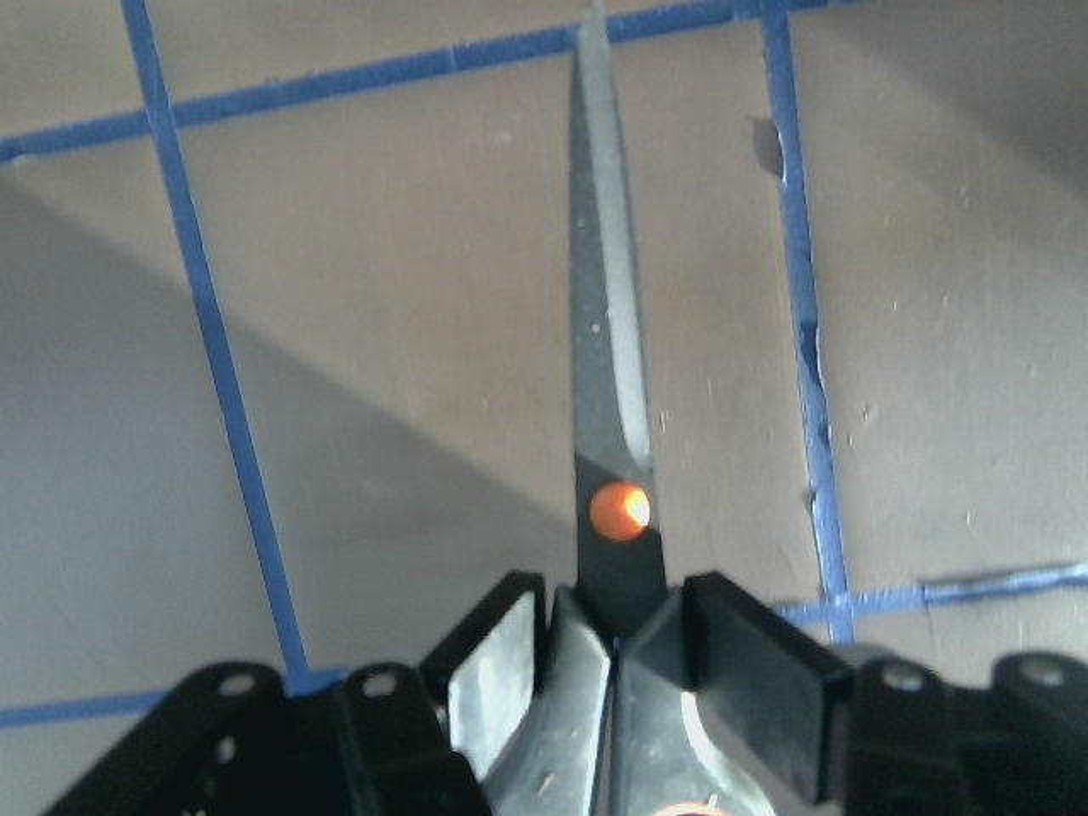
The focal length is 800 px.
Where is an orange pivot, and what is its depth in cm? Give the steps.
Pixel: (621, 502)
Opposite edges: (620, 481), (620, 543)
Apparent size = 543 − 481 = 62 px
Real size ≈ 1.1 cm
Distance from the camera = focal length × real size ÷ apparent size = 800 × 1.1 ÷ 62 = 14.2 cm
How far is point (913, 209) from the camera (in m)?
0.30
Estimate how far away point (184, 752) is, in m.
0.09
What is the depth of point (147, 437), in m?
0.34
